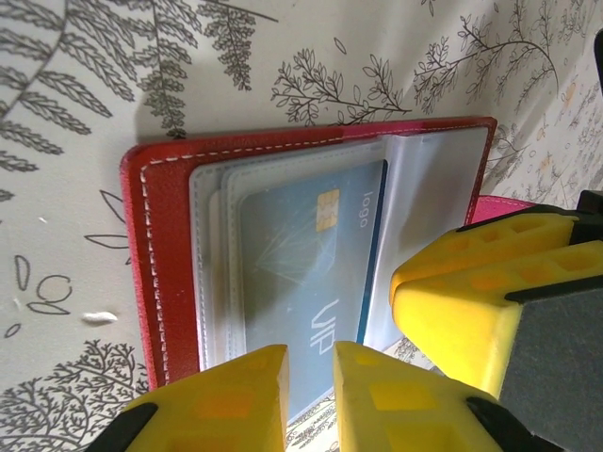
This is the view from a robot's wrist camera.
For the log: distance between the surface at 557,238 and the surface at 272,382?
[A] 51 millimeters
[B] 24 millimeters
[C] 108 millimeters
C
From the camera's point of view, which is nearer: the surface at 557,238 or the surface at 122,163?
[A] the surface at 557,238
[B] the surface at 122,163
B
How much is the distance from the surface at 122,163 to the surface at 244,44?
[A] 16 millimeters
[B] 36 millimeters
[C] 24 millimeters
B
Checking: how far is the surface at 244,44 from my camera right now?
[A] 49 millimeters
[B] 123 millimeters
[C] 78 millimeters
C
Depth estimate for the surface at 272,382, please.
[A] 70 millimeters
[B] 45 millimeters
A
